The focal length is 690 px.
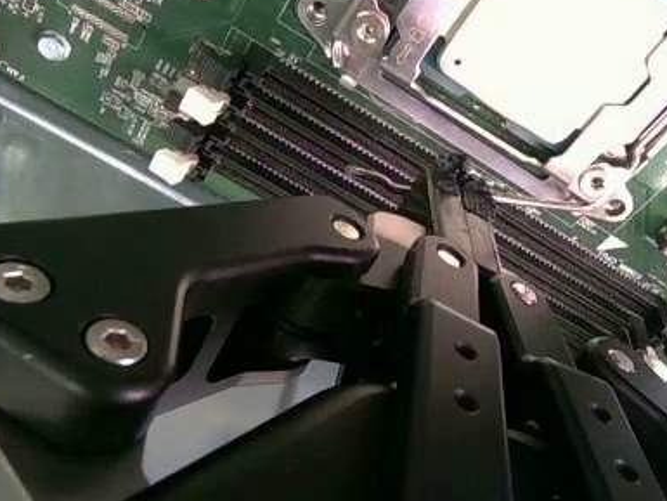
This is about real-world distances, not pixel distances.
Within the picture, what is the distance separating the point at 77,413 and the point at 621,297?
0.168 m

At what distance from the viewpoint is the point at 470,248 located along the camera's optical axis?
0.130 metres

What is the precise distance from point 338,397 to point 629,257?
0.136 meters

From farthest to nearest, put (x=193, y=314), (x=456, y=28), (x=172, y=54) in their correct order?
1. (x=172, y=54)
2. (x=456, y=28)
3. (x=193, y=314)

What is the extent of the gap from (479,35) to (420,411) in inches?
4.09

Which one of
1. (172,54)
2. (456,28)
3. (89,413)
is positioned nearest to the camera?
(89,413)

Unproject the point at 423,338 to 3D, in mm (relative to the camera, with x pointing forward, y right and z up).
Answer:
(90, 12, -12)

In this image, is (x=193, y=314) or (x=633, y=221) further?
(x=633, y=221)

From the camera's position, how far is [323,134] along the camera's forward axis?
0.181 meters

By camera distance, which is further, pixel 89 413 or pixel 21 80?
pixel 21 80

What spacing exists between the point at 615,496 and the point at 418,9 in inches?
4.46

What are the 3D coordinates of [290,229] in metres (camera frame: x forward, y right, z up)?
(0.105, -0.006, 0.003)

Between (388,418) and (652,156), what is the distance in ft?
0.391

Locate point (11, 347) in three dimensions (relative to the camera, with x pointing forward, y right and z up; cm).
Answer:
(6.8, -3.1, -0.9)

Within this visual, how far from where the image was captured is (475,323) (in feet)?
0.329

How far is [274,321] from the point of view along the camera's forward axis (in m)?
0.108

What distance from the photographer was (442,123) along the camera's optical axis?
17.5 cm

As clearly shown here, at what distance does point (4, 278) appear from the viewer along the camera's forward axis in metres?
0.074

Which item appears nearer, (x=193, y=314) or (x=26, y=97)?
(x=193, y=314)

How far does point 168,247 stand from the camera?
0.090 m

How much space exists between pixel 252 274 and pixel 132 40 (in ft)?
0.352

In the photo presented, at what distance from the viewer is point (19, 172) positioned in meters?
0.179

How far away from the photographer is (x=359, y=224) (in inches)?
4.57
